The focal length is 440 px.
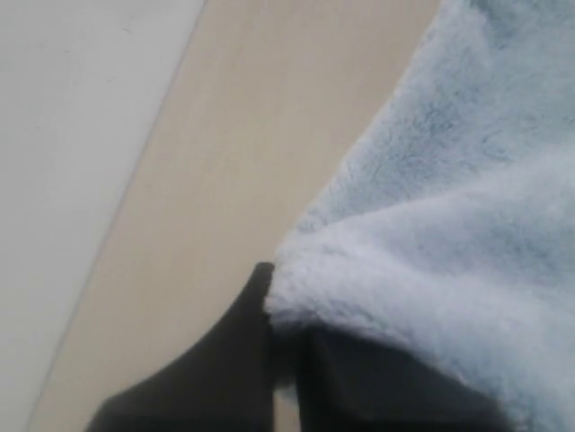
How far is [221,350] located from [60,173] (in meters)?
0.29

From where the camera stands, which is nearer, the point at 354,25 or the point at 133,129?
the point at 354,25

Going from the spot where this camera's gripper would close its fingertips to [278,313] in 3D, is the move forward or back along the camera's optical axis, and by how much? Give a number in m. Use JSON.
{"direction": "back", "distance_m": 0.033}

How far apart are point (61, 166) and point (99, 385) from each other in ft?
0.56

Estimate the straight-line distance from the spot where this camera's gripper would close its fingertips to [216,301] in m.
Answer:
0.17

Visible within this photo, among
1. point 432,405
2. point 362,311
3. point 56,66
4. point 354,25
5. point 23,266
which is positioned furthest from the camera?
point 23,266

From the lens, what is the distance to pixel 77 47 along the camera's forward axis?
0.935ft

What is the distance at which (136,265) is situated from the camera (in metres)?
0.34

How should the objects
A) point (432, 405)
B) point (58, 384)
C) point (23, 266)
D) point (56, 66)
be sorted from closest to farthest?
point (432, 405), point (56, 66), point (23, 266), point (58, 384)

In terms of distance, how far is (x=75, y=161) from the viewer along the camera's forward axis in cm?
31.9

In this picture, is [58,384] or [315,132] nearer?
[315,132]

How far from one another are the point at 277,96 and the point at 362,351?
0.717ft

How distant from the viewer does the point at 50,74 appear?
0.28 metres

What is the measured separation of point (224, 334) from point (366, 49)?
19.6cm

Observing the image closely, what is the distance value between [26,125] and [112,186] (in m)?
0.08

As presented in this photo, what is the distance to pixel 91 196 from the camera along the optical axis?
0.34 meters

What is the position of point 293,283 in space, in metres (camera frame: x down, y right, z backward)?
(0.019, 0.002, -0.093)

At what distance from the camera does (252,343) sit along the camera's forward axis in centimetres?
7.5

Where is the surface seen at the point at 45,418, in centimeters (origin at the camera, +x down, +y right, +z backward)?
(19.5, -21.1, -39.2)

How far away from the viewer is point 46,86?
28.4 centimetres

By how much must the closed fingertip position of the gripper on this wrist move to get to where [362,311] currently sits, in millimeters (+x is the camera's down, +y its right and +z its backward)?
(-10, 13, 35)

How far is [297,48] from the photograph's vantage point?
268 mm

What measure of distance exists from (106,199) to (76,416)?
17.7 cm

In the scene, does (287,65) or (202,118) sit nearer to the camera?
(287,65)

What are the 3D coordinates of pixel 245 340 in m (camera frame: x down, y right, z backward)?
(0.025, -0.007, -0.076)

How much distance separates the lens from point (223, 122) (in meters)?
0.30

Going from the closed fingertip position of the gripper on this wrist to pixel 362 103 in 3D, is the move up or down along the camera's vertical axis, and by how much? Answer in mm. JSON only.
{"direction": "up", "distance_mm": 80}
